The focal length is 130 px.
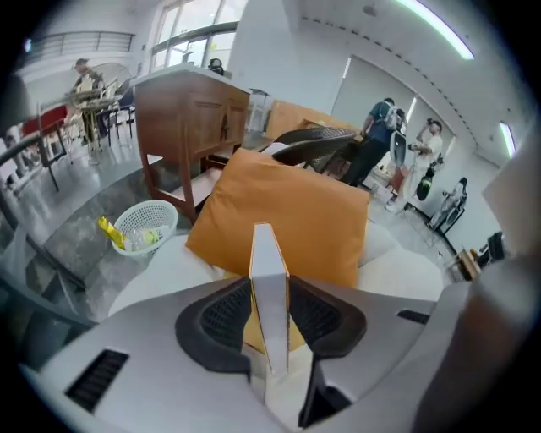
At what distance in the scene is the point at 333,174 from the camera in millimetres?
2467

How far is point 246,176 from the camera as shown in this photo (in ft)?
1.167

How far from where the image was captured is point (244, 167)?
0.365 m

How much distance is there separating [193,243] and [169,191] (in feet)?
2.406

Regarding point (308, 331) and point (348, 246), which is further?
point (348, 246)

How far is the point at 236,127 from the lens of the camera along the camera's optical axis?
0.747 m

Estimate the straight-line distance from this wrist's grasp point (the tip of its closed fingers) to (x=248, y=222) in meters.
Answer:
0.222

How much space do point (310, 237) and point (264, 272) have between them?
0.780 ft

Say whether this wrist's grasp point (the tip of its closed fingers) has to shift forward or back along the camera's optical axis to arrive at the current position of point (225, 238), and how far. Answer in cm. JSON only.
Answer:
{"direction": "forward", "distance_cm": 20.3}

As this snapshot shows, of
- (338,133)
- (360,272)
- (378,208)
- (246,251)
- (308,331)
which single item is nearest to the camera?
(308,331)

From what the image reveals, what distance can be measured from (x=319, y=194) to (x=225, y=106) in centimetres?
67.7

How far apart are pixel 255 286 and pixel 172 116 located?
639 millimetres

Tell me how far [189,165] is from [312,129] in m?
0.765

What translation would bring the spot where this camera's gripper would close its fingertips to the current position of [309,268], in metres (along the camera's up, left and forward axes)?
(-0.079, -0.090, 0.182)

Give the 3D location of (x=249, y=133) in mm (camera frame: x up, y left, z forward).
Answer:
(1676, 405, 2370)

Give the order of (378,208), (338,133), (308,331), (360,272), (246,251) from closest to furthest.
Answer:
(308,331)
(246,251)
(360,272)
(338,133)
(378,208)

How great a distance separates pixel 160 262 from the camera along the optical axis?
301 mm

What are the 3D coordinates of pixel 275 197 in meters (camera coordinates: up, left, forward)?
(0.045, -0.017, 0.336)

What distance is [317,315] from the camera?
0.064m

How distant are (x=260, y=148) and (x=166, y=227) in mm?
1675

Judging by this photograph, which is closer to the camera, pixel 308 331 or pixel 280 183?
pixel 308 331

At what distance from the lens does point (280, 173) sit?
357 millimetres

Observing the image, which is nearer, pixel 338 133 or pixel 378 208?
pixel 338 133

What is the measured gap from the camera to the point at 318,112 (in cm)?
220.3

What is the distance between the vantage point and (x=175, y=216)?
1.447 feet

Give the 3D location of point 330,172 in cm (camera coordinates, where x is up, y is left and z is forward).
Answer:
(90.1, -130.1, 249.8)

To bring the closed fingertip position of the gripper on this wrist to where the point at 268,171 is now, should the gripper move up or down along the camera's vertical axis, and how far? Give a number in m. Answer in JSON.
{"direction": "up", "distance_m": 0.178}
